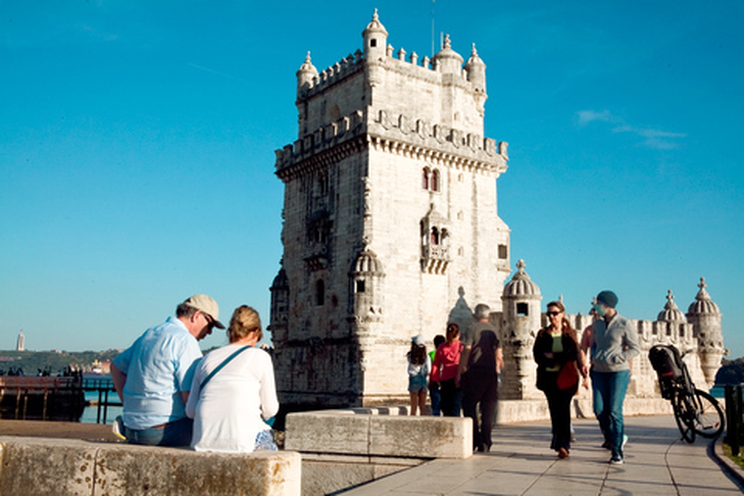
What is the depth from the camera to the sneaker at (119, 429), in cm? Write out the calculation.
Edges: (119, 415), (123, 440)
Physical size across the line of sight ≈ 24.7 cm
Size in pixels = √((123 - 119)² + (440 - 415)²) = 25 px
Focal length ≈ 710 px
Depth = focal length · physical size / size in pixels = 710 · 24.7 / 25 = 701.5 cm
